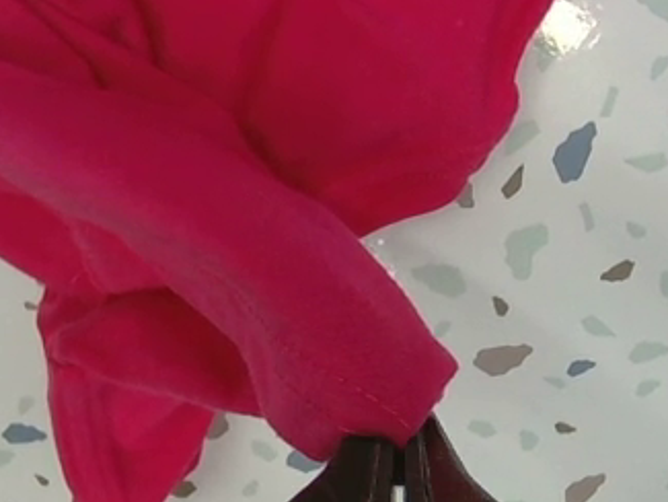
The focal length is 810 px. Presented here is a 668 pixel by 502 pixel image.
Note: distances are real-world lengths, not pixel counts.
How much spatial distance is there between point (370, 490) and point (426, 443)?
0.021m

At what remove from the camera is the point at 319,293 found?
152mm

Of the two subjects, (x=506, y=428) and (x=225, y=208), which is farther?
(x=506, y=428)

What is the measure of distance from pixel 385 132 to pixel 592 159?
0.245 feet

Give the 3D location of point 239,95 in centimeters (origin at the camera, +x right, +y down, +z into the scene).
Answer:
(-3.0, -4.9, 26.7)

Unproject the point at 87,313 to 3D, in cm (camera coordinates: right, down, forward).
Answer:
(-8.2, 2.1, 27.7)

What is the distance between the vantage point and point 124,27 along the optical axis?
0.843 ft

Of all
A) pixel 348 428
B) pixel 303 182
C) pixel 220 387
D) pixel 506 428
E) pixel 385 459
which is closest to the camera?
pixel 385 459

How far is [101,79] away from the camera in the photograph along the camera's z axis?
25.6cm

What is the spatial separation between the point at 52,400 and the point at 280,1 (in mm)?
164

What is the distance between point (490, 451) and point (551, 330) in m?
0.058

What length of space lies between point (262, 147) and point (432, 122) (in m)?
0.056

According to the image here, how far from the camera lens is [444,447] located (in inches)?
4.61

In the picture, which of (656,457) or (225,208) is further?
(656,457)

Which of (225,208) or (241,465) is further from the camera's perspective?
(241,465)

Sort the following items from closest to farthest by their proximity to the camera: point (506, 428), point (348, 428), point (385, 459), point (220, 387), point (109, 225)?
1. point (385, 459)
2. point (348, 428)
3. point (109, 225)
4. point (220, 387)
5. point (506, 428)

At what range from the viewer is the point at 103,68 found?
25.5cm

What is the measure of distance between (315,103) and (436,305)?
3.39 inches

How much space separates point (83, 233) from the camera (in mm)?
256

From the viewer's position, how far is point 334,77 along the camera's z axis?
26.3 centimetres

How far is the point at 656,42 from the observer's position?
26.7cm

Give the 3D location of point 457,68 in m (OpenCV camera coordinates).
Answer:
(0.039, -0.057, 0.258)

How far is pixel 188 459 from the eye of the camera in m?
0.303
